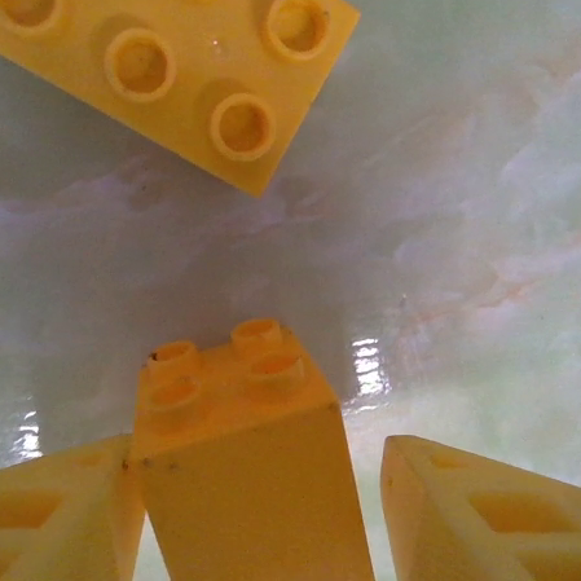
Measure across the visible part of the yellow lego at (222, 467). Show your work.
Actual span ≈ 3.1 cm
Edge pixels: (142, 484), (347, 443)
Span in the image = √((347 - 142)² + (484 - 443)²) = 209 px
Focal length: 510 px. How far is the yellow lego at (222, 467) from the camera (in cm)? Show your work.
Distance from the camera = focal length · actual span / span in the image = 510 · 3.1 / 209 = 7.6 cm
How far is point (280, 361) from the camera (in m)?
0.086
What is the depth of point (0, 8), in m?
0.065
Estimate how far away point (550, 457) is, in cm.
12.6
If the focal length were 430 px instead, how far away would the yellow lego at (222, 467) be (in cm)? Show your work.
Distance from the camera = focal length · actual span / span in the image = 430 · 3.1 / 209 = 6.4 cm
